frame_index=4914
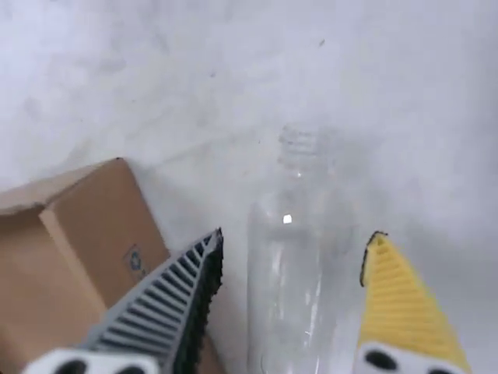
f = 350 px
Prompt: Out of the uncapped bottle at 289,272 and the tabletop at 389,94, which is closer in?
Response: The tabletop.

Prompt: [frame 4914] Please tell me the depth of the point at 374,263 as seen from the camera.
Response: 10.8 cm.

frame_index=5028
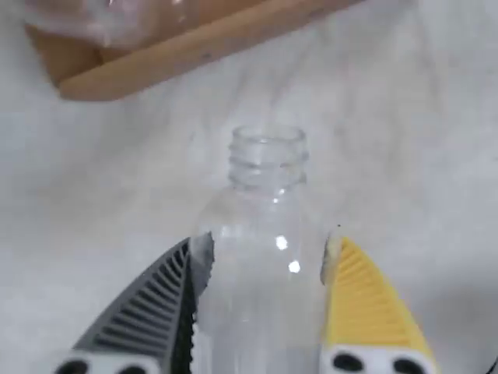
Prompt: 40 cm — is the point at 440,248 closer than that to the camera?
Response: Yes.

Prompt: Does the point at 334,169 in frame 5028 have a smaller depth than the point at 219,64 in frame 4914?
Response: No.

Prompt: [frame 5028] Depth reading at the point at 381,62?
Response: 17.4 cm.

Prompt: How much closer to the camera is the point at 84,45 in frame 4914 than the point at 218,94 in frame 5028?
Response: 2.7 cm.

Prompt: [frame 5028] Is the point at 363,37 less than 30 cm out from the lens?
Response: Yes.

